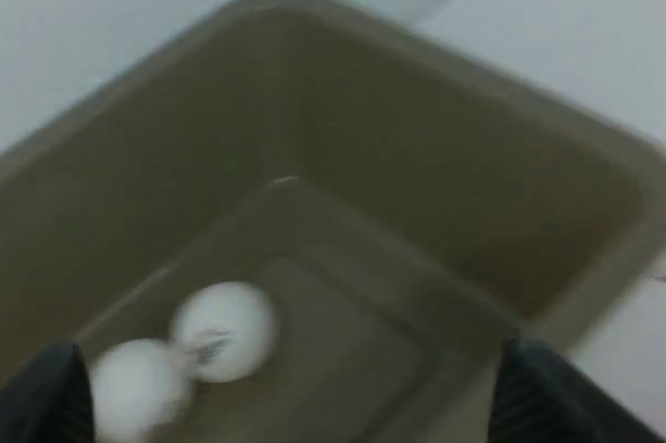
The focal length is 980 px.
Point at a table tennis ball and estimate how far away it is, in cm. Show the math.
Pixel: (226, 315)
Edges: (202, 290), (254, 372)
Size in pixels = √((254 − 202)² + (372 − 290)²) = 97 px
True size ≈ 4.0 cm
Depth = focal length × true size ÷ size in pixels = 980 × 4.0 ÷ 97 = 40.4 cm
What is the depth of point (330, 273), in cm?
46.0
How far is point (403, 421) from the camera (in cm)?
39.8
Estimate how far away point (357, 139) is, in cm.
44.5
